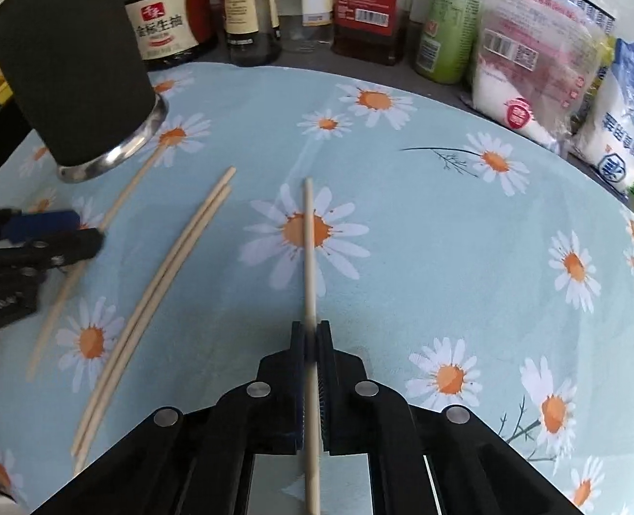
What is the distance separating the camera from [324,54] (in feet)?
0.850

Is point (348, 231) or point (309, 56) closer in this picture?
point (348, 231)

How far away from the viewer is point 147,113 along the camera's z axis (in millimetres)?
192

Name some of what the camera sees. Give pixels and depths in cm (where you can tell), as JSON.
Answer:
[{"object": "single chopstick", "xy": [309, 236], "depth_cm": 15.4}, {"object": "tall black utensil holder", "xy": [72, 67]}]

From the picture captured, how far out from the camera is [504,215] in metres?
0.167

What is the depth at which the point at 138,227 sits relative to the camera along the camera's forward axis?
0.510ft

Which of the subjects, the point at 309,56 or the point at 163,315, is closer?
the point at 163,315

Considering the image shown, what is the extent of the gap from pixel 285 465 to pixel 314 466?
1.2 cm

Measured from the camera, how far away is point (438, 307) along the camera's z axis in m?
0.138

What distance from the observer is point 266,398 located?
74mm

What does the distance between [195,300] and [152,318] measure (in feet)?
0.082

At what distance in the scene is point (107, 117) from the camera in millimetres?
158

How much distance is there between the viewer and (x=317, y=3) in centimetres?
20.7

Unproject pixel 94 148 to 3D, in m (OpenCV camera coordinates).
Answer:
(-0.165, -0.082, 0.166)

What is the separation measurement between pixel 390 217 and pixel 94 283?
17.5 cm

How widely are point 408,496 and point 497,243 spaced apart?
15.6 cm

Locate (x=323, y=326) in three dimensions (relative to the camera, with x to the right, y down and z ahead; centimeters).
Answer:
(0.3, 2.7, 11.7)

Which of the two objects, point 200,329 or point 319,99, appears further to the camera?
point 319,99
